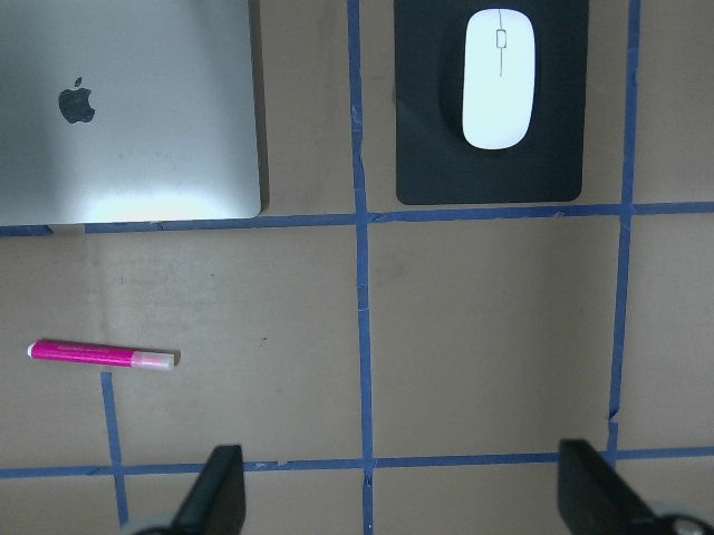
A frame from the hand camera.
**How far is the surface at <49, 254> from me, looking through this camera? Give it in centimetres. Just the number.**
47.4

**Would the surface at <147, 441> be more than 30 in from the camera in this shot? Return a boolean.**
false

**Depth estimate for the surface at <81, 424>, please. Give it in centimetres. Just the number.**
50.4

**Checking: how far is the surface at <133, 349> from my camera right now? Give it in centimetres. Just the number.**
49.0

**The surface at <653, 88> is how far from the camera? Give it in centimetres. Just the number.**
44.9

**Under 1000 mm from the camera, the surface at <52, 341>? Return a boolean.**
true

